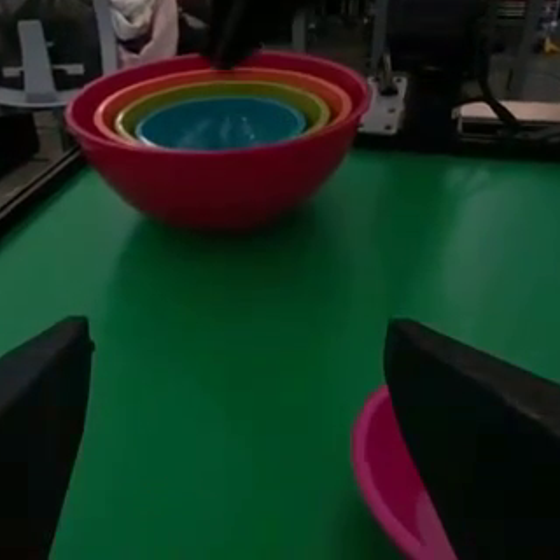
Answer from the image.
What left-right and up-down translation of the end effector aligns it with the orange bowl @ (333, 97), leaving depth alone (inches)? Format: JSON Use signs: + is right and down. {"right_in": 4.2, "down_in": -0.5}
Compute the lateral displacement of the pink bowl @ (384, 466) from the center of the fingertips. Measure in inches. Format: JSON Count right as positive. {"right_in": 3.0}
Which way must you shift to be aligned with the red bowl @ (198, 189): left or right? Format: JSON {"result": "left"}
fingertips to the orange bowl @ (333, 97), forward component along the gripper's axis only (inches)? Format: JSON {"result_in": 16.8}
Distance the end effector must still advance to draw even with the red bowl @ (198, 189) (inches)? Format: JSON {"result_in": 12.4}
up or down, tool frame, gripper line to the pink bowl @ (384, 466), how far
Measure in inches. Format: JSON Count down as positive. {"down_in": 5.1}
